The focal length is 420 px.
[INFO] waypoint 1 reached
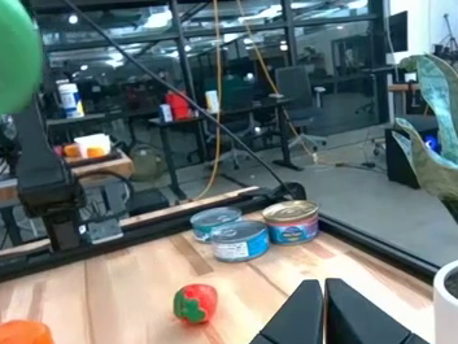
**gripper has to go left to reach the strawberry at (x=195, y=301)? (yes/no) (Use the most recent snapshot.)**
yes

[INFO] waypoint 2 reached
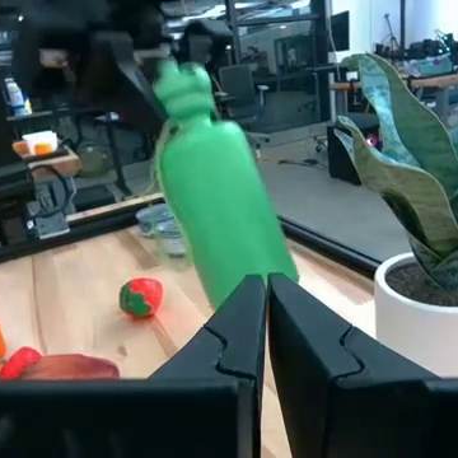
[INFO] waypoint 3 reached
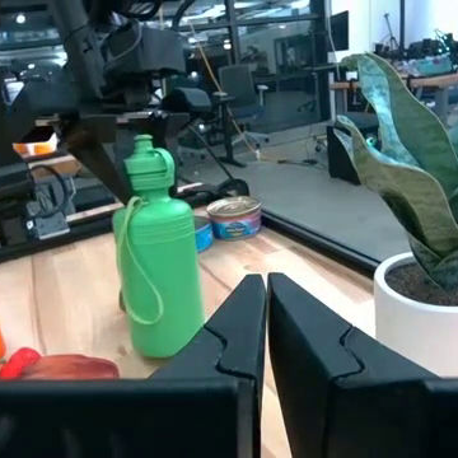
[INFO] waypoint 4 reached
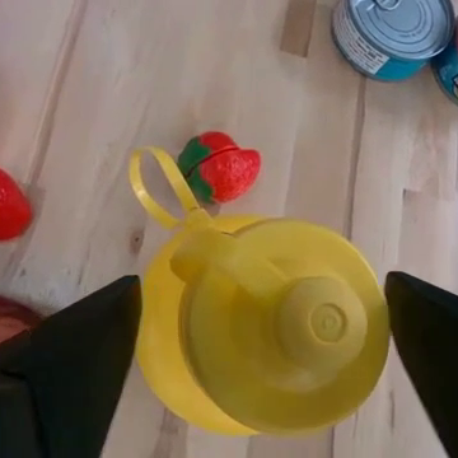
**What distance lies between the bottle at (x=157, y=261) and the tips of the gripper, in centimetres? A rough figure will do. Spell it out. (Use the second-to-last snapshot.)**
twenty-five centimetres

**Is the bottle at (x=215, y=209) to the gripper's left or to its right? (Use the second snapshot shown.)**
left

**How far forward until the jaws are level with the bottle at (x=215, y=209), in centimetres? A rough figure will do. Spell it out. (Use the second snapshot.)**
eighteen centimetres

